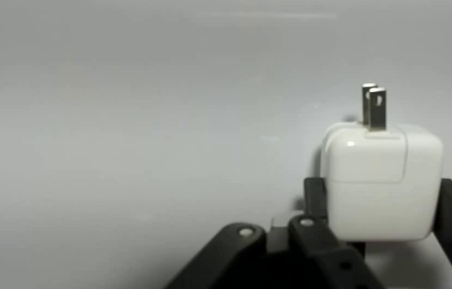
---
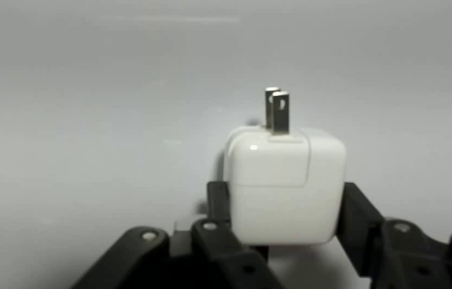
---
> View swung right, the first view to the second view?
yes
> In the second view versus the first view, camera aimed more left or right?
right
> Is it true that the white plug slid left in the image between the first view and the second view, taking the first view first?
yes
